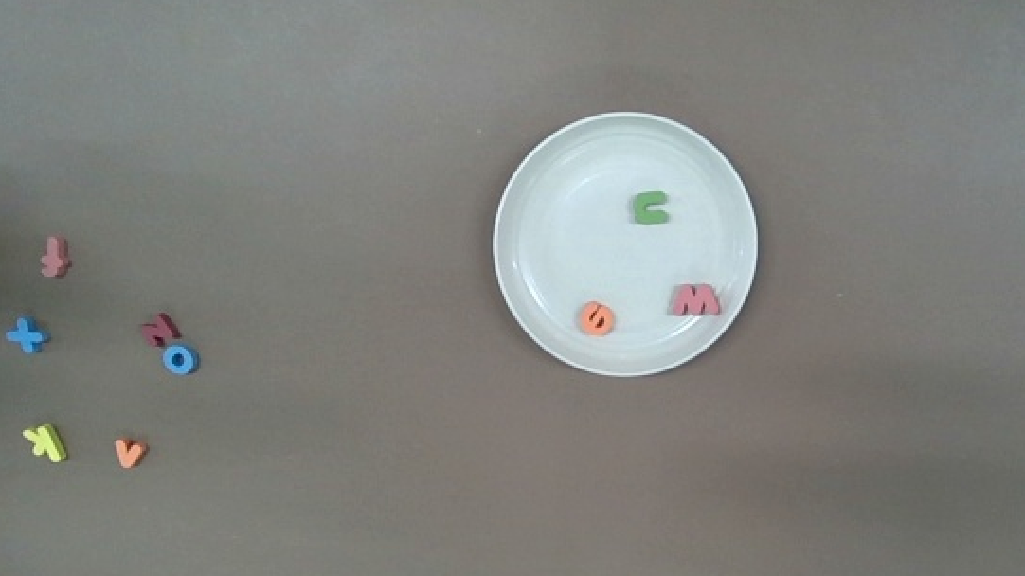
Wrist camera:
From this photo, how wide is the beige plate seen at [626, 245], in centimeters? 20.0 cm.
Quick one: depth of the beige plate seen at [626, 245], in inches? 22.4 in.
